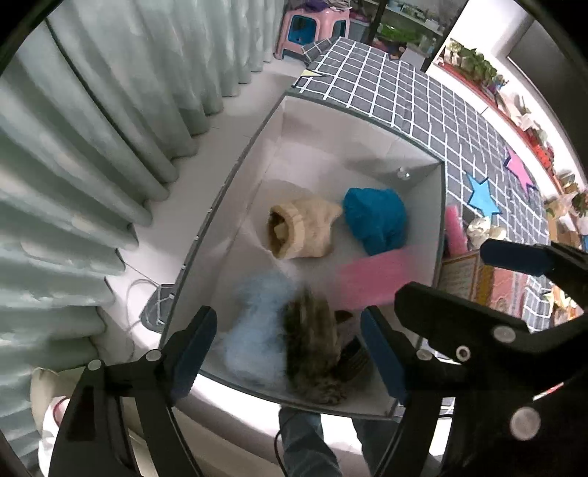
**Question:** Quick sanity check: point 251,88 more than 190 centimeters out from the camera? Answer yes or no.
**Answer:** no

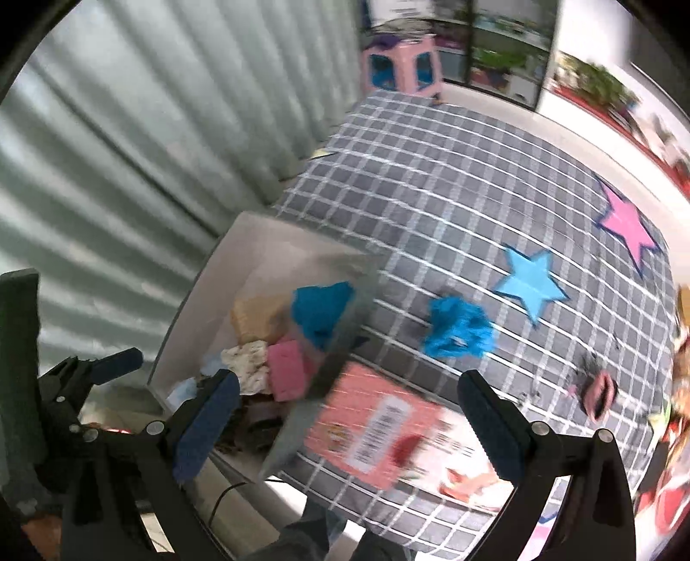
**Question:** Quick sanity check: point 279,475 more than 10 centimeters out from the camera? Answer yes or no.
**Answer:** yes

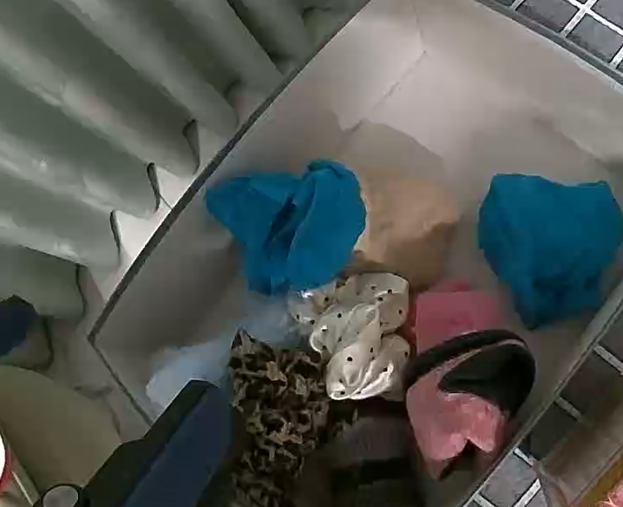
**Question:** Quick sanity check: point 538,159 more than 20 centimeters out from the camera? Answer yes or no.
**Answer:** yes

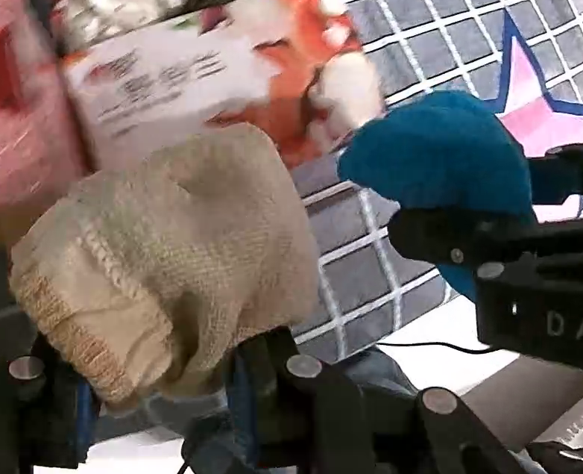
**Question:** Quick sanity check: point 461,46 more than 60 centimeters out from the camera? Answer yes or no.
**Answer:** no

